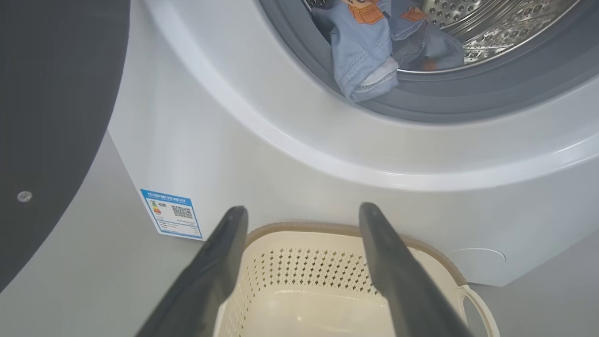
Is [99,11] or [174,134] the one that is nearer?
[99,11]

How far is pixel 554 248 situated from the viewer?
14.17 inches

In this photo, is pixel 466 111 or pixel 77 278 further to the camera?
pixel 77 278

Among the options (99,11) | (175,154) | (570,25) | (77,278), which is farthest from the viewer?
(77,278)

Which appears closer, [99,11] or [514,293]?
[99,11]

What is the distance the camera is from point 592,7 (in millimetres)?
198

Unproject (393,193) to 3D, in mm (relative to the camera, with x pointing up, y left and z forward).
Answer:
(-28, -106, 313)

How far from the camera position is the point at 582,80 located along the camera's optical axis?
212 millimetres

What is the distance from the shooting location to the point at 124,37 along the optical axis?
0.168m

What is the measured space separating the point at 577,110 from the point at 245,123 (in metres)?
0.297

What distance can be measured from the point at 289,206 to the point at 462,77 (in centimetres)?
23.3

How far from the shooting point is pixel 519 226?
33.2cm

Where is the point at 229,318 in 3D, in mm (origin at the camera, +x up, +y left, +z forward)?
(-166, 76, 319)

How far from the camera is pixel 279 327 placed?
40.0 cm

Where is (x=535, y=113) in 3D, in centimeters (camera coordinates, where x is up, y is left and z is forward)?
(5.0, -21.2, 23.9)

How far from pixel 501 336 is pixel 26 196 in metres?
0.562

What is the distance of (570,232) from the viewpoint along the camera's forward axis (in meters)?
0.331

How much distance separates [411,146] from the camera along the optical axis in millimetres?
284

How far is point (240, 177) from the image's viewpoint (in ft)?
1.059

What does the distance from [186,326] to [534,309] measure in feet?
1.902

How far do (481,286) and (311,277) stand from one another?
28.5cm

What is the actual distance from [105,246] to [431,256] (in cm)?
47.3

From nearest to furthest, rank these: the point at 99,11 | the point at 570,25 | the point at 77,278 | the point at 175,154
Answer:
1. the point at 99,11
2. the point at 570,25
3. the point at 175,154
4. the point at 77,278
